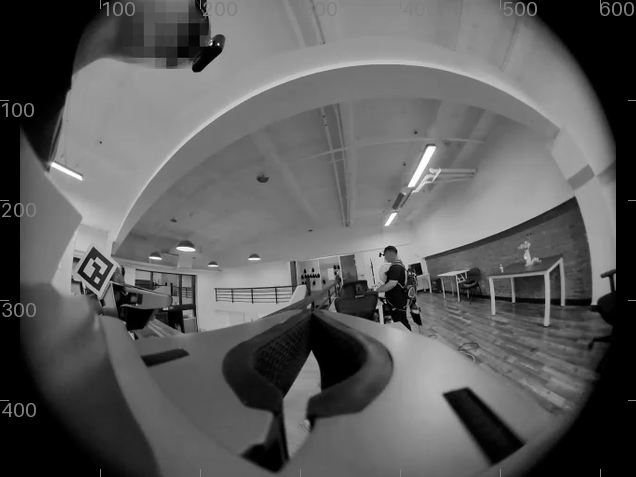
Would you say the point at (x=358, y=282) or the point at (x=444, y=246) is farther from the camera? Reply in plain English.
Farther: the point at (x=444, y=246)
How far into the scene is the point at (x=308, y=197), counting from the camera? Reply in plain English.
Roughly 3.82 metres.
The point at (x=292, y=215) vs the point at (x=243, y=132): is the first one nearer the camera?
No.
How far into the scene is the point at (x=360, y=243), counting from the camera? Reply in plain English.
5.33 metres.
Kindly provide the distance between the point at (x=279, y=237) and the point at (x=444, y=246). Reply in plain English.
approx 5.88 metres
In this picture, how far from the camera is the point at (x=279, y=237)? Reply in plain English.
The point at (x=279, y=237) sits about 5.75 metres away.
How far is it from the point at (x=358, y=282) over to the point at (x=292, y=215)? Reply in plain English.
I get 3.69 metres.
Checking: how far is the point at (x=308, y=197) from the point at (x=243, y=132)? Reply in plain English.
They're about 3.18 metres apart.
